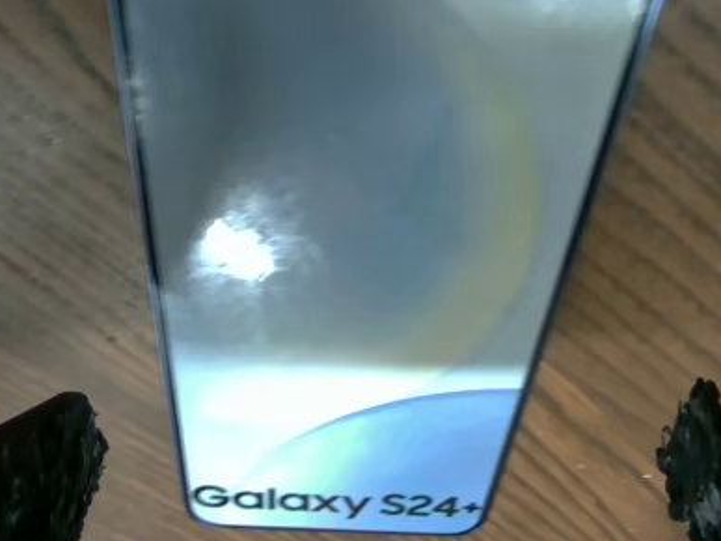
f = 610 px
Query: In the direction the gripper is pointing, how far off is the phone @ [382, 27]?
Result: 0.017 metres
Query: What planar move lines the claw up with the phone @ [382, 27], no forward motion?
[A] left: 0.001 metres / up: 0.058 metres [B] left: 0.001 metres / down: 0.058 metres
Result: [A] left: 0.001 metres / up: 0.058 metres
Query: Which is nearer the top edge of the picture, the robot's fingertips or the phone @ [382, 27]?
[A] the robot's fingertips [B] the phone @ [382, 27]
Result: [B] the phone @ [382, 27]
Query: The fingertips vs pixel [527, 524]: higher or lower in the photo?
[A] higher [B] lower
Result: [A] higher
